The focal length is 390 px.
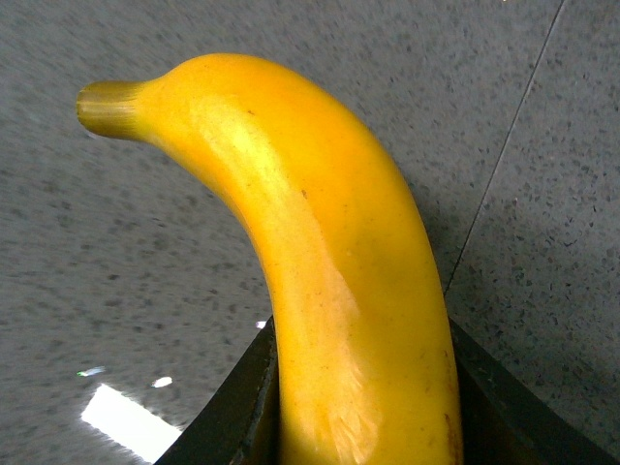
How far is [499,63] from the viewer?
166mm

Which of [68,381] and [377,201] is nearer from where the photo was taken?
[377,201]

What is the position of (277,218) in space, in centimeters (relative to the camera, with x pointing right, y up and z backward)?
(-0.6, 0.4, -7.3)

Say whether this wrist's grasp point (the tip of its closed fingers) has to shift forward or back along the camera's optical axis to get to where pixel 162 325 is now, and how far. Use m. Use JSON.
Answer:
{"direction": "forward", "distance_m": 0.034}

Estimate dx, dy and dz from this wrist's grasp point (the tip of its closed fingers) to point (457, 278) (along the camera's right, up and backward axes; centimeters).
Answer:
(4.3, 0.8, -3.3)

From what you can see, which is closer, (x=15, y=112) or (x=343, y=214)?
(x=343, y=214)

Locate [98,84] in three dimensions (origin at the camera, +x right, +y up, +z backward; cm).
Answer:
(-5.9, 4.3, -10.7)

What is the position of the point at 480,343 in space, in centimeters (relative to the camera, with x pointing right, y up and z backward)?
(5.5, -3.5, -12.6)

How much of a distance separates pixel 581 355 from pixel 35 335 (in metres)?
0.186

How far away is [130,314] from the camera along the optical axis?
13.7cm

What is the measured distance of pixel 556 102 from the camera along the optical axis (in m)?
0.157

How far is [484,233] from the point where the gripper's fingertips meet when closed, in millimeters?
71

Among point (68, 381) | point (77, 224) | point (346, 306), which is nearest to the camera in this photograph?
point (346, 306)

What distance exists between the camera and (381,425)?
0.062 m

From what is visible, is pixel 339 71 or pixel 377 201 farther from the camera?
pixel 339 71

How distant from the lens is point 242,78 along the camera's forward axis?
8.3cm

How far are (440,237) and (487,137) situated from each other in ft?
0.159

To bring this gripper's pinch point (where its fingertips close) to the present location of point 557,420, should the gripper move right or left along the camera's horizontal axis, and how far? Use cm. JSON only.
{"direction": "right", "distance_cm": 3.3}

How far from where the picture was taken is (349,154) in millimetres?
74

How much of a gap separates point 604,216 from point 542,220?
0.86 inches

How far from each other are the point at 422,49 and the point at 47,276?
181 mm

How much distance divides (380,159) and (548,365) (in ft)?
0.311

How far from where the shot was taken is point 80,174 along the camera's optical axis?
161 millimetres

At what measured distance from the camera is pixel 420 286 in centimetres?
7.1

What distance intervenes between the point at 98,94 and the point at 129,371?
88 mm

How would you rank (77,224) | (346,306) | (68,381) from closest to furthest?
(346,306)
(68,381)
(77,224)

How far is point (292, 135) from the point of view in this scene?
0.246ft
